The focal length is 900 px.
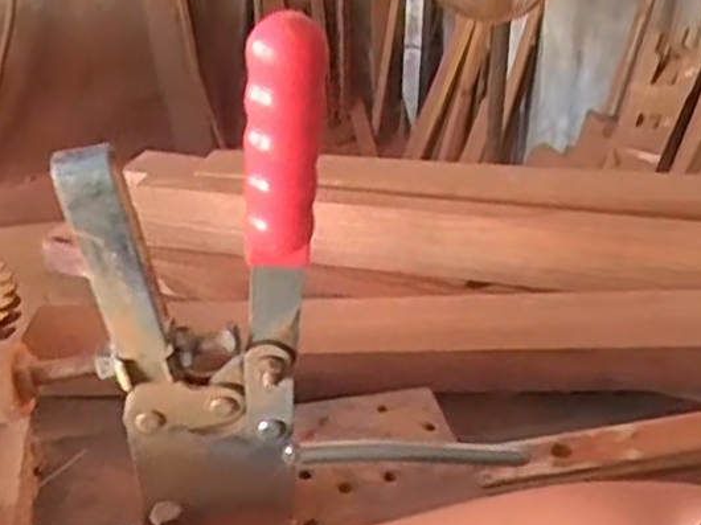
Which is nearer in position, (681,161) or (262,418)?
(262,418)

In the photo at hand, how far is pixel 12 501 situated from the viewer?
1.323ft

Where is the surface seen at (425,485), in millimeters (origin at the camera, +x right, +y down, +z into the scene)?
(37, 111, 446)

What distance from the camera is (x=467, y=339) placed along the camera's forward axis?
559mm

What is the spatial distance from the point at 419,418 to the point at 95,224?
0.779 ft

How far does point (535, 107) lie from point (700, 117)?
4.014 ft

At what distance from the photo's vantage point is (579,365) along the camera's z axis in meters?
0.554

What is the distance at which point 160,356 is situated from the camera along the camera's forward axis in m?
0.349

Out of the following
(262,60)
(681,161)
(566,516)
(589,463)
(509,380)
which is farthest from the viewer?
(681,161)

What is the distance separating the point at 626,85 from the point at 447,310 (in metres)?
2.194

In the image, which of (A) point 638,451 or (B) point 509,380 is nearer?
(A) point 638,451

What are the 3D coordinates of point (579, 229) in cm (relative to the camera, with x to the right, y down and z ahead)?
(16.6, -2.4, 65.1)

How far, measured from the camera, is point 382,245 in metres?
0.687

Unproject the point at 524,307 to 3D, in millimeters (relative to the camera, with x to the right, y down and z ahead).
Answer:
(111, 29, 574)

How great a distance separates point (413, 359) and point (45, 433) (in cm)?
23.8

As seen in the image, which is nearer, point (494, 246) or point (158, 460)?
point (158, 460)

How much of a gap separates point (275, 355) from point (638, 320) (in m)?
0.285

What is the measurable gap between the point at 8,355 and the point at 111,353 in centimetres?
4.2

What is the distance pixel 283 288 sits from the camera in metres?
0.352

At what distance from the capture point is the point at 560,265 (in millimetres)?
661

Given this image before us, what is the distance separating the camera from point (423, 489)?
44.6 centimetres

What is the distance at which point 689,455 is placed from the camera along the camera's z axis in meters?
0.503

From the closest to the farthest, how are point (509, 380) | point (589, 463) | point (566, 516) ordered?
1. point (566, 516)
2. point (589, 463)
3. point (509, 380)
